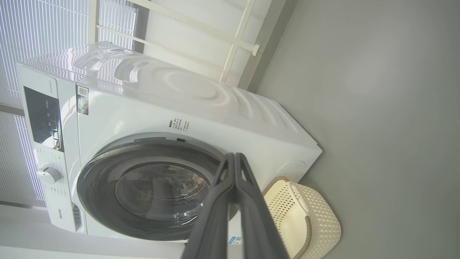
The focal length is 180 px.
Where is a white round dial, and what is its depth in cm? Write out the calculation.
Pixel: (48, 175)
Endpoints: (43, 166), (54, 182)
Span in pixels = √((54 − 43)² + (182 − 166)²) = 19 px
Physical span ≈ 5.5 cm
Distance = focal length × physical span ÷ span in pixels = 180 × 5.5 ÷ 19 = 52.1 cm
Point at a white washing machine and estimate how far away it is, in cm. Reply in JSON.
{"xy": [136, 122], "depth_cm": 43.7}
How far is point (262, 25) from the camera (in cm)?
126.8
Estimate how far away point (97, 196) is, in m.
0.51
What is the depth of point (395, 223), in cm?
37.8
